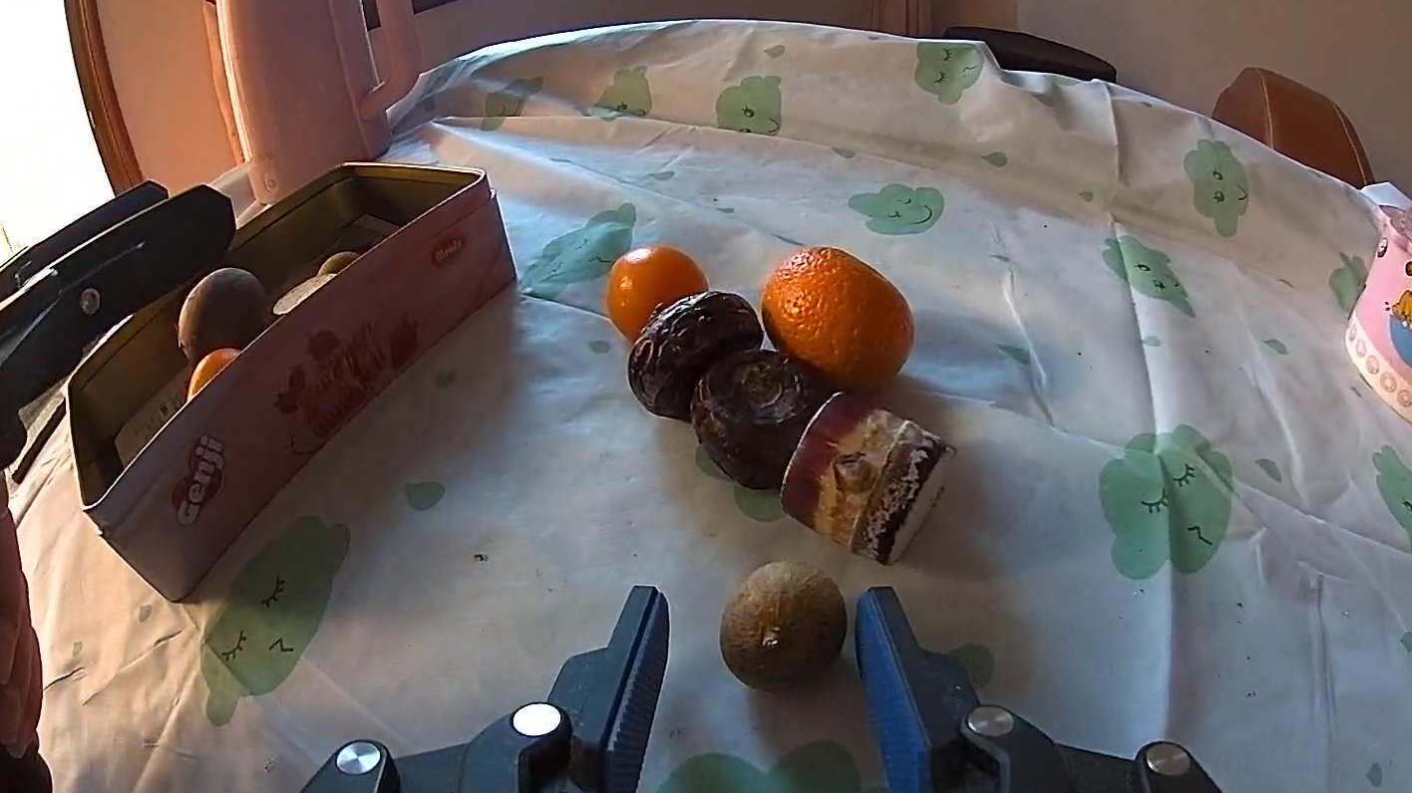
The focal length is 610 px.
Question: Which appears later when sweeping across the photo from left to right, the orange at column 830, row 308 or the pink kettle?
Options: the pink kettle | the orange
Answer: the orange

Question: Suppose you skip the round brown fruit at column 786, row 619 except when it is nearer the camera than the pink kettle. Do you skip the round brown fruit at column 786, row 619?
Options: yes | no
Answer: no

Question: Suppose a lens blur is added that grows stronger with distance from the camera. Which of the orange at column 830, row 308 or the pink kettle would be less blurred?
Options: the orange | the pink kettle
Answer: the orange

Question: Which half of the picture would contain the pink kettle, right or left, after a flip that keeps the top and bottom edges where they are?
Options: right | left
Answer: right

